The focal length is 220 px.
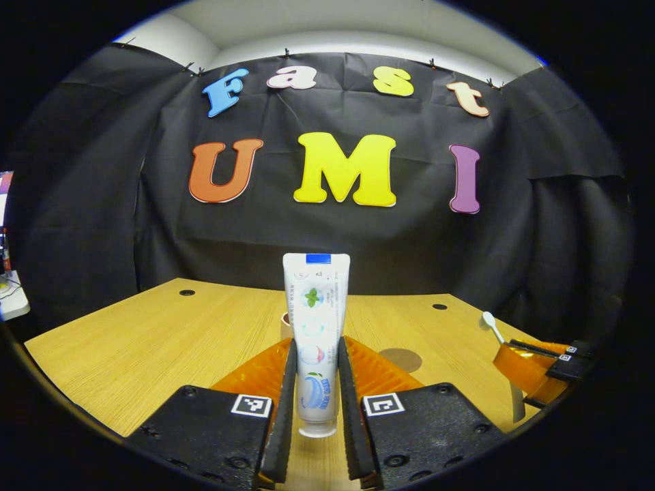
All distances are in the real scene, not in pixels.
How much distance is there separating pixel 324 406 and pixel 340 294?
91mm

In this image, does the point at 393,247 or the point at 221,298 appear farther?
the point at 393,247

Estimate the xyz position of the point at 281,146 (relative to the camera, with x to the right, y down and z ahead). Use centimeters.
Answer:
(-16.3, -40.8, 70.8)

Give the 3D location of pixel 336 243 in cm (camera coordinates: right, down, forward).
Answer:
(2.8, -0.9, 70.1)

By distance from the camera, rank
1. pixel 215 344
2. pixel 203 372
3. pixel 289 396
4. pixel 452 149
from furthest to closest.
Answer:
pixel 452 149, pixel 215 344, pixel 203 372, pixel 289 396

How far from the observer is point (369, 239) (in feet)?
2.286

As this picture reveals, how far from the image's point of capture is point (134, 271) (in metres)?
0.616

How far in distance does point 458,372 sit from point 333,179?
689 mm

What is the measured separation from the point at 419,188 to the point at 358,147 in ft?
0.873

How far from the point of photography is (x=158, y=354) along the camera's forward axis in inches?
9.19

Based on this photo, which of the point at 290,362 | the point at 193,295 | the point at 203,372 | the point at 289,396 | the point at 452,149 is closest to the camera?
the point at 289,396

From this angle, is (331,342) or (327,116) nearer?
(331,342)

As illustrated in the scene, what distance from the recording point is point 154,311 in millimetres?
368

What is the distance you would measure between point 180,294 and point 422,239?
0.793 m

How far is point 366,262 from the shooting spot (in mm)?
706

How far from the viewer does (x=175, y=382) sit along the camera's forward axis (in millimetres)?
187

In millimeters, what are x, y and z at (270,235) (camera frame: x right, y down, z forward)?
(-187, -38, 701)

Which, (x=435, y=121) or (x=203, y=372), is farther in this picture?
(x=435, y=121)

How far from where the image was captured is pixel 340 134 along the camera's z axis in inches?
27.42

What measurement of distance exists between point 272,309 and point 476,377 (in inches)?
19.45

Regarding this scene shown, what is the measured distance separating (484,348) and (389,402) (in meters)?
0.438

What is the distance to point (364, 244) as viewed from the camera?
2.294ft

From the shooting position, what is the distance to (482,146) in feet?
2.161
